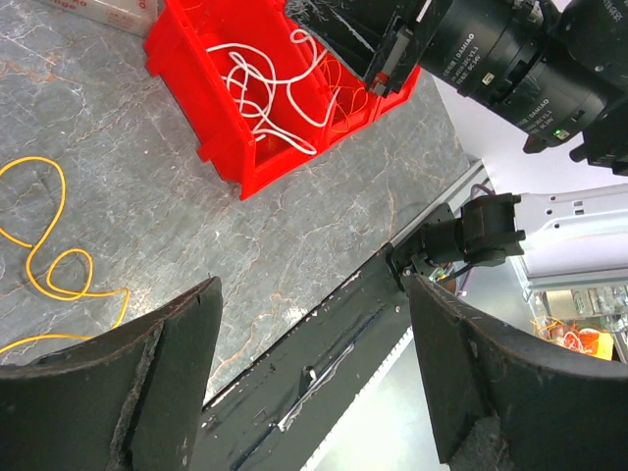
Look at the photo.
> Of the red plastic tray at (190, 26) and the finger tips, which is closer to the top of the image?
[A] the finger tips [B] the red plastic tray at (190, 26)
B
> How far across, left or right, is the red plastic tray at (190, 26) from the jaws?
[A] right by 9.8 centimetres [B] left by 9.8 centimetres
B
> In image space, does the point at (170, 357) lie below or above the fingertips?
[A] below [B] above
A
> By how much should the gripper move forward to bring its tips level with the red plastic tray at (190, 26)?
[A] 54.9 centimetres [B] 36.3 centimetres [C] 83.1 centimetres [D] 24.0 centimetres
D
